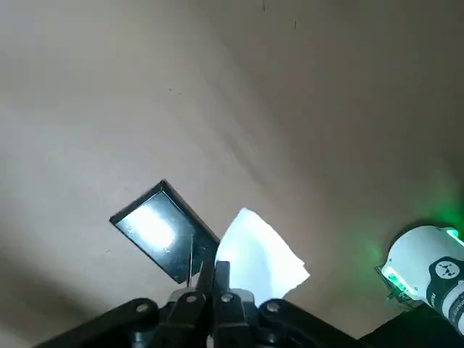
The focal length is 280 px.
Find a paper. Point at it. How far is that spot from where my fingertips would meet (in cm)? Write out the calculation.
Where the fingertips would meet: pixel (217, 273), depth ≈ 15.6 cm
Paper: pixel (266, 268), depth ≈ 17.2 cm
Forward = object depth − fingertip depth = 17.2 − 15.6 = 1.6 cm
Right of the fingertips ≈ 2.9 cm
Down from the fingertips ≈ 0.3 cm
Distance = √(forward² + right² + down²) = √(1.6² + 2.9² + 0.3²) = 3.3 cm
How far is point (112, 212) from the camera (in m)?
0.529
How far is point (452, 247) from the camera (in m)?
0.555
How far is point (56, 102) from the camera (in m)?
0.443
